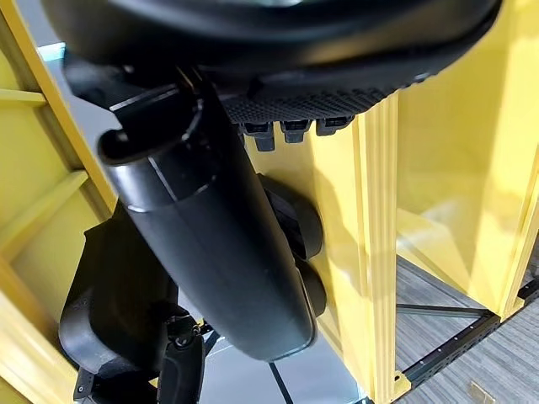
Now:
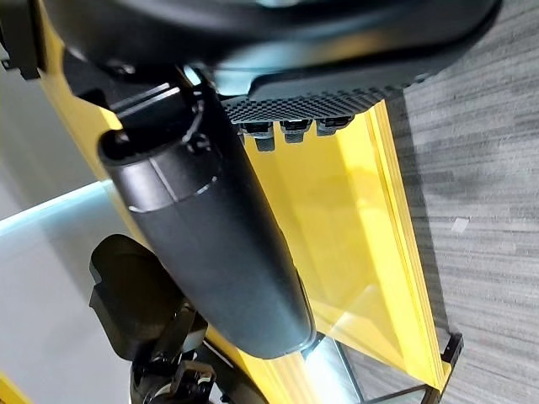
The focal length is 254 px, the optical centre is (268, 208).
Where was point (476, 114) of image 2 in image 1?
out of view
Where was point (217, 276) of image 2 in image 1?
on the gripper
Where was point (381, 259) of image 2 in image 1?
[508, 142]
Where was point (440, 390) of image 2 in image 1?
[501, 319]
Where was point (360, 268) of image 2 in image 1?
[467, 156]
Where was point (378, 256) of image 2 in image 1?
[505, 136]
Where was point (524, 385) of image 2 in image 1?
out of view
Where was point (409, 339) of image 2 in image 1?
[492, 254]
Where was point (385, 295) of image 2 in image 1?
[487, 194]
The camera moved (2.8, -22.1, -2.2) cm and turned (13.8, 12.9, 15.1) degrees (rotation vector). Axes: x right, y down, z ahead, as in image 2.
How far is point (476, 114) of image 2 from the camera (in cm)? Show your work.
Match in image 1: out of view, so can't triangulate
Depth by eye ≈ 52.5 cm
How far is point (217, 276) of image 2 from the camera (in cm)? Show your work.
Match in image 1: it moves with the camera, so can't triangulate
Depth by eye ≈ 7.5 cm
